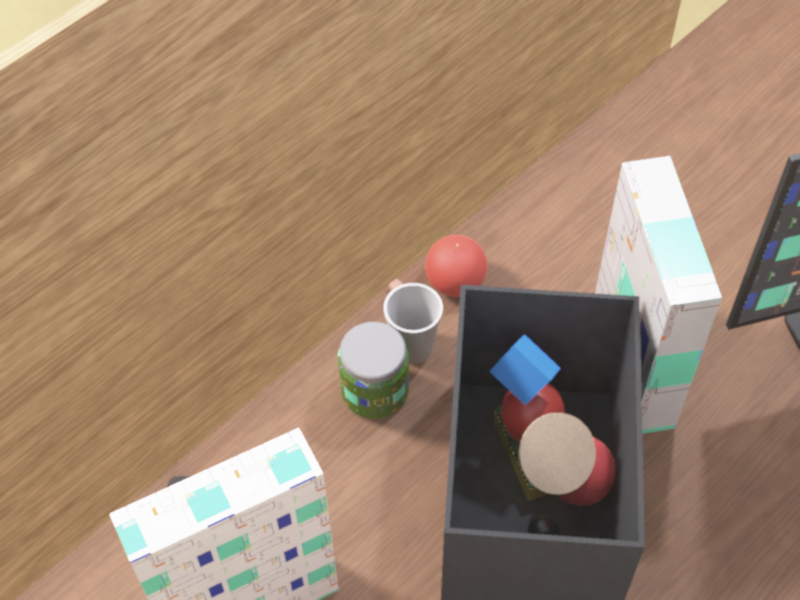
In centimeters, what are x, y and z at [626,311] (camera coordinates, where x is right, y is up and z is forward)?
(25.7, -1.3, 148.2)

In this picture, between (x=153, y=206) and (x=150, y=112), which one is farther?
(x=153, y=206)

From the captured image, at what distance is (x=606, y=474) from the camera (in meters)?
1.471

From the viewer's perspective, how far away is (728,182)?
1.830m

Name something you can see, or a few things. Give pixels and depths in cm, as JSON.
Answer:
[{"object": "jar", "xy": [373, 370], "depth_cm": 155.0}, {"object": "box", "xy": [662, 282], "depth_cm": 138.5}]

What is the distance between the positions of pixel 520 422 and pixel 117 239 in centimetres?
61.6

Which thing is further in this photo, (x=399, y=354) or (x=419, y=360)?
(x=419, y=360)

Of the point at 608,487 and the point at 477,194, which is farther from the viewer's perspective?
the point at 477,194

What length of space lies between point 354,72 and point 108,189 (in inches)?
17.65

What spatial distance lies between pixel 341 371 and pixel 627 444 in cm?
35.5

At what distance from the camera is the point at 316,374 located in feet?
5.466

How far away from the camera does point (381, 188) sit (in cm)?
222.5

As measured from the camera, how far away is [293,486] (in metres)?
1.243

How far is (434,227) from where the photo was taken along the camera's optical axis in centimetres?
247.9

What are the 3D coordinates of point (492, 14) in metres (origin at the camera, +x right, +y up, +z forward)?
(0.151, 0.467, 2.141)

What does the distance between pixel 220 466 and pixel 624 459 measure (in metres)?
0.470

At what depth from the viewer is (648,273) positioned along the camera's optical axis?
1.433 meters

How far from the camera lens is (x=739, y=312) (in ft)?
4.899
